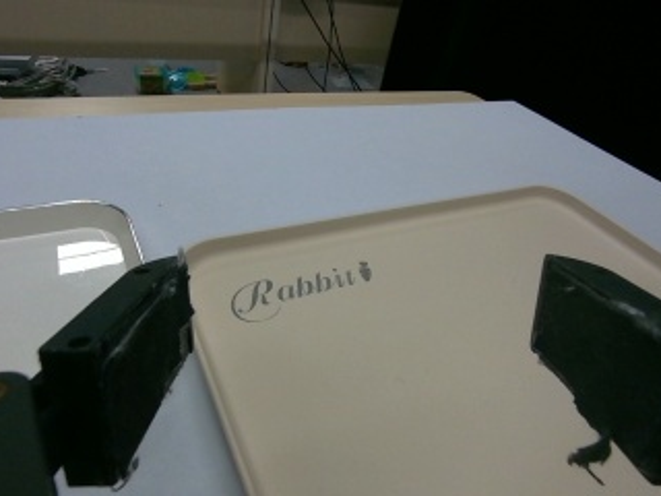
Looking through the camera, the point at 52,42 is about 1.02 m away.
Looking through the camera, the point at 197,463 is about 0.20 m away.
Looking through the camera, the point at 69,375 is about 0.06 m away.
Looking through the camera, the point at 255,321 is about 0.27 m away.
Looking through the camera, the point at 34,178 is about 0.34 m away.
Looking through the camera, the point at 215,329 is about 0.26 m away.
